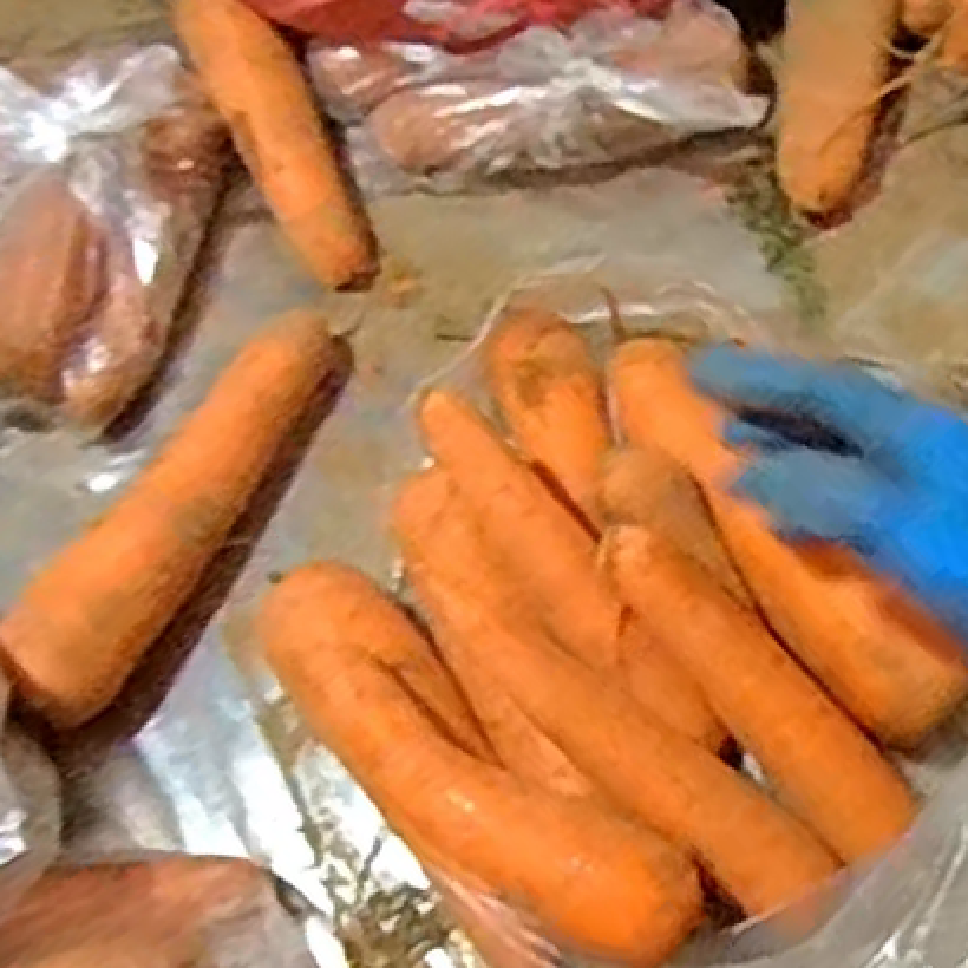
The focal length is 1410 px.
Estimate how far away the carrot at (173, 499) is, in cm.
58.7
